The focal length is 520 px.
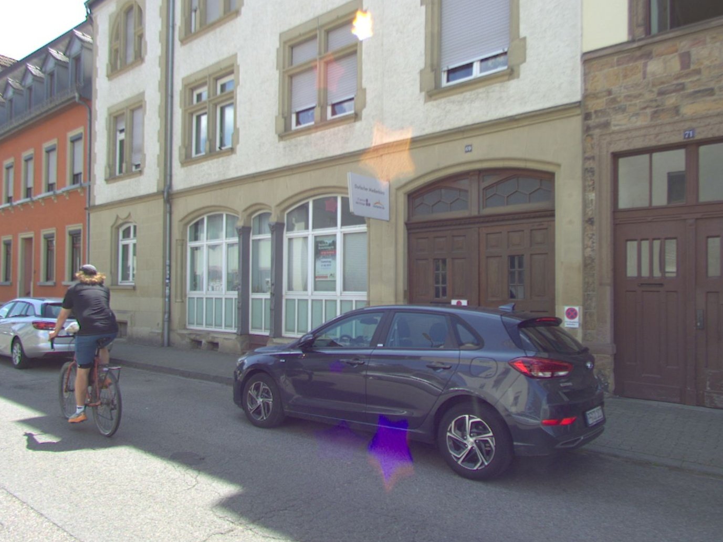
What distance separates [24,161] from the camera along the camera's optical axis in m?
21.2

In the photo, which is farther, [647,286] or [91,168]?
[91,168]

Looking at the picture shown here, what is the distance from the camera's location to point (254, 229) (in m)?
12.7

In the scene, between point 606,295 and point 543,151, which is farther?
point 543,151

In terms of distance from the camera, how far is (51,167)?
19.7 meters

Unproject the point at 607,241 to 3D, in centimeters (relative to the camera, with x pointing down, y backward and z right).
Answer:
(-40, -762, 344)

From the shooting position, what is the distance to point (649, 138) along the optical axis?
736cm

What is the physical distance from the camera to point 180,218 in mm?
13937

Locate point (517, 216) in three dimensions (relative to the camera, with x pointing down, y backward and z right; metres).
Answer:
(-0.84, -8.50, 2.46)

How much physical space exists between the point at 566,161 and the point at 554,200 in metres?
0.63

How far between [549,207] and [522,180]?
2.13ft

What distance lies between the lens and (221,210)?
13.0 meters

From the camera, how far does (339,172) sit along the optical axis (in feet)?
34.7

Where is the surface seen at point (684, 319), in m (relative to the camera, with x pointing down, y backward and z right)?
(0.62, -7.21, 4.26)

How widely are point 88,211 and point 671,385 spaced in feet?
53.7

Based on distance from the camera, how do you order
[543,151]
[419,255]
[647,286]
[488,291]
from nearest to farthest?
[647,286], [543,151], [488,291], [419,255]

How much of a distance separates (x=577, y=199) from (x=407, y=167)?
2978 millimetres

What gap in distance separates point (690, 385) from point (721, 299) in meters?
1.15

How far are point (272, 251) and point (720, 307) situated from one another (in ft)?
26.8

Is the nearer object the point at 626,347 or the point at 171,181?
the point at 626,347

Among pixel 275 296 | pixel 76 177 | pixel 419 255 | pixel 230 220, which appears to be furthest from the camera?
pixel 76 177

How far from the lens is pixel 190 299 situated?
45.8 ft

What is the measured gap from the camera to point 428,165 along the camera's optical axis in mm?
9272
